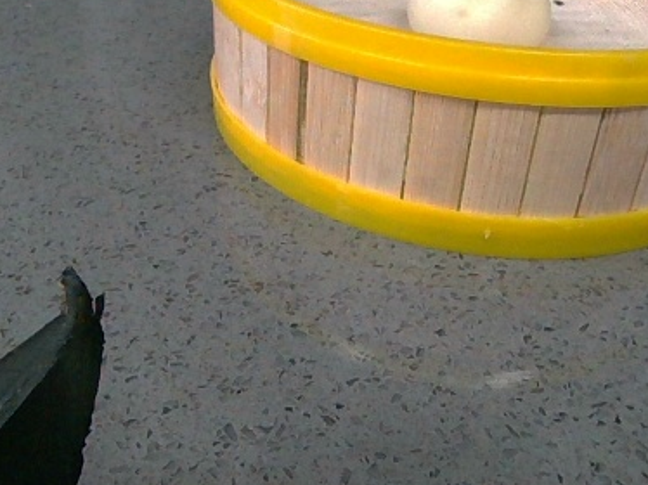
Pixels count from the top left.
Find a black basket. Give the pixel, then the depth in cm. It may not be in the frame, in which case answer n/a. n/a
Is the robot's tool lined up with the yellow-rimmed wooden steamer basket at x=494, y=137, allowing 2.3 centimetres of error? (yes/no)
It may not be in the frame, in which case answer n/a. No.
